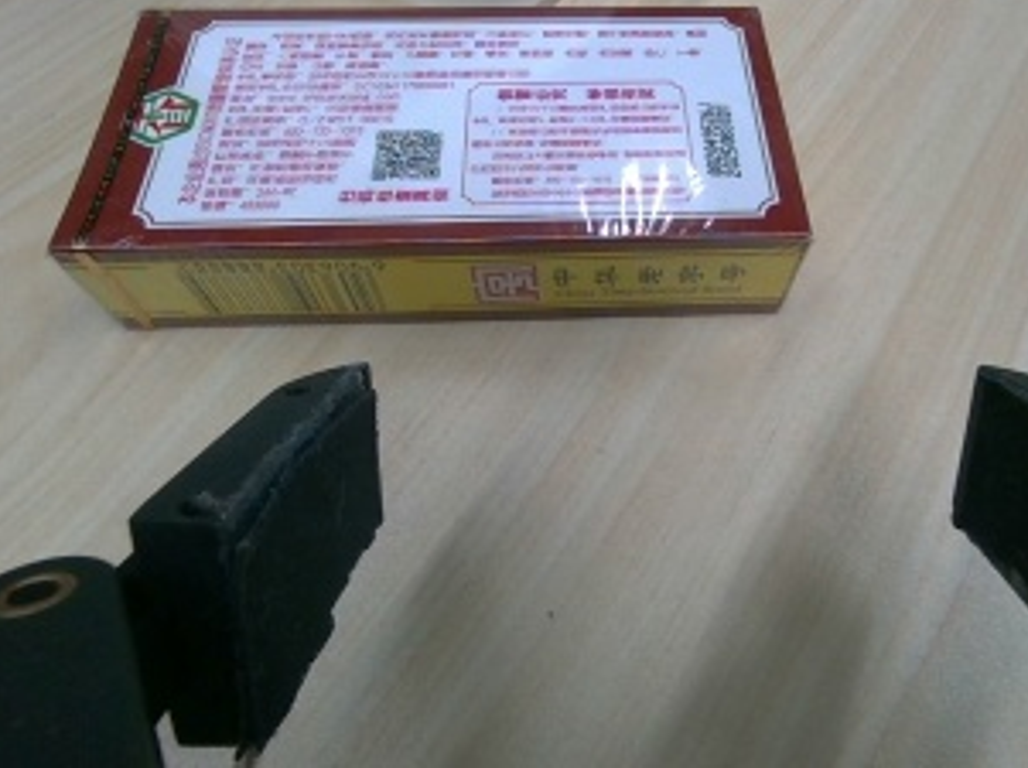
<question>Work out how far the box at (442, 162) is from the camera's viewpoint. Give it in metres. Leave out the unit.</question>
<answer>0.124</answer>
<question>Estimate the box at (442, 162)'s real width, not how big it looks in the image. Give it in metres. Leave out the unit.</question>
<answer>0.059</answer>
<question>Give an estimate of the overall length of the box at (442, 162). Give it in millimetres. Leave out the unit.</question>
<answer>118</answer>
